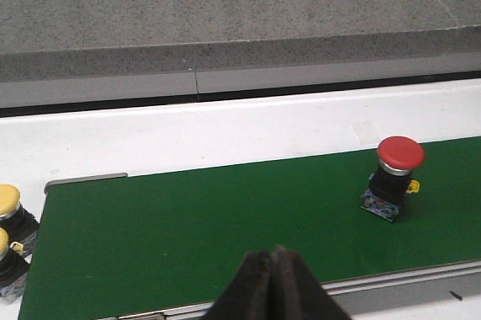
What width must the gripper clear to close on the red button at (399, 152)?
0.037 m
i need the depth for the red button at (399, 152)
0.354 m
